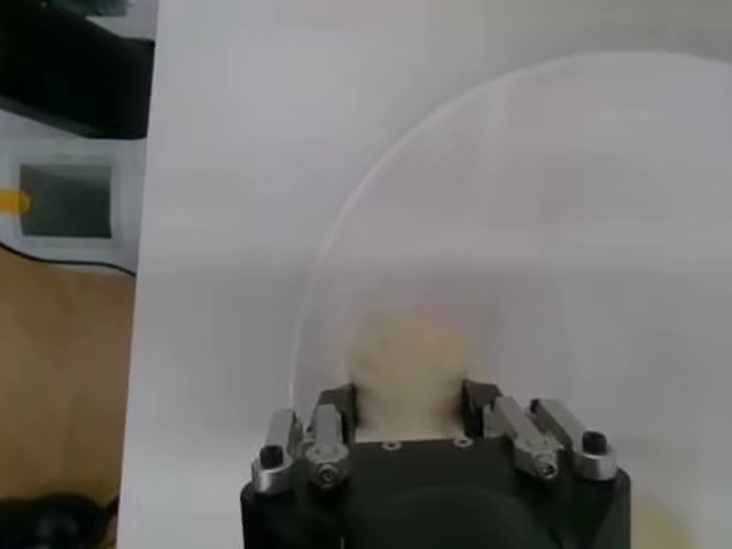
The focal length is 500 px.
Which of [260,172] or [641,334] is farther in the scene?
[260,172]

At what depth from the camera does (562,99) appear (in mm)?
240

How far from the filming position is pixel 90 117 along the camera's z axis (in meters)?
0.79

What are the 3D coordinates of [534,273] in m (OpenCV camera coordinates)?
(0.087, 0.000, 0.250)

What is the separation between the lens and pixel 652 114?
236mm

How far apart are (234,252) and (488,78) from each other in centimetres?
16.7

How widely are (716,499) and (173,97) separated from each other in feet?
1.16

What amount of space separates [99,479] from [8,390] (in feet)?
0.91

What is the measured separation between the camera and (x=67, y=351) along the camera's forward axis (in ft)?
3.45

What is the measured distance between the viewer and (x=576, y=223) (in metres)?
0.25

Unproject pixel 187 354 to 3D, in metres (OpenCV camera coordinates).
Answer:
(-0.096, 0.043, 0.269)

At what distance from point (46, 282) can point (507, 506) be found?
3.874ft

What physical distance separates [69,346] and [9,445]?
0.787 ft

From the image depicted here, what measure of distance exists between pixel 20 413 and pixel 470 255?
1157 mm

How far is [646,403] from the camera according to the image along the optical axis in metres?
0.24

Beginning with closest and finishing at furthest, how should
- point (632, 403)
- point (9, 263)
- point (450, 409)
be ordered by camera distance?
1. point (450, 409)
2. point (632, 403)
3. point (9, 263)

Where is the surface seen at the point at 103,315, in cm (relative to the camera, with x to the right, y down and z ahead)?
(-54.5, 8.5, 104.5)

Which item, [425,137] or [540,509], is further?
[425,137]

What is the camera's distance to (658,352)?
0.791 feet

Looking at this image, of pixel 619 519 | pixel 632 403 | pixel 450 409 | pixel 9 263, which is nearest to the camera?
pixel 619 519

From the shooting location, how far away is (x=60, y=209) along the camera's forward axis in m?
0.87

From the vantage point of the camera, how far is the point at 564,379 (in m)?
0.25
